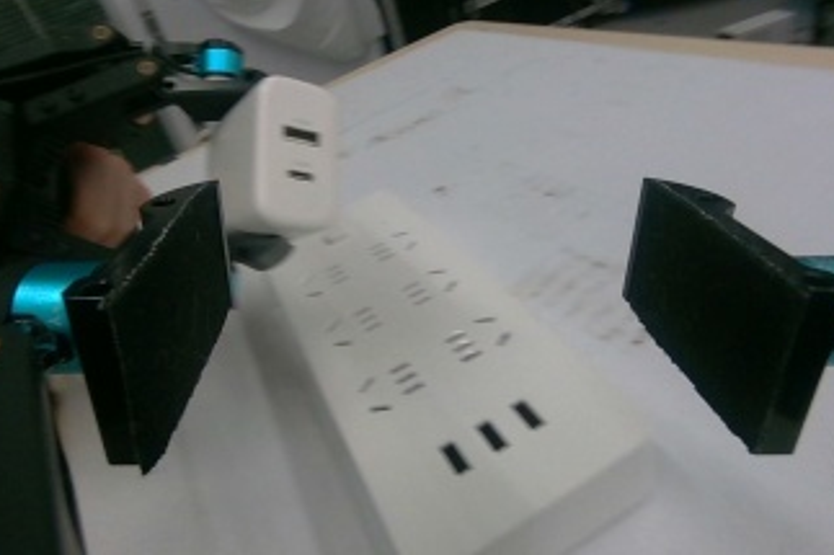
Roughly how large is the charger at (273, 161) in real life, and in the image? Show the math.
Physical size ≈ 4.8 cm
Edges: (273, 76), (273, 233)
Apparent size = 233 - 76 = 157 px
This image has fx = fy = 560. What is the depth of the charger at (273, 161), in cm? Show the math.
Distance from the camera = focal length × physical size / apparent size = 560 × 4.8 / 157 = 17.1 cm
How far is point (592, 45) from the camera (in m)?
0.522
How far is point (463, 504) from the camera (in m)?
0.165
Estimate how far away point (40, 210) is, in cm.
18.7
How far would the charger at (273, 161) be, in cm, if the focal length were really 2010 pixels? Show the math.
Distance from the camera = focal length × physical size / apparent size = 2010 × 4.8 / 157 = 61.5 cm
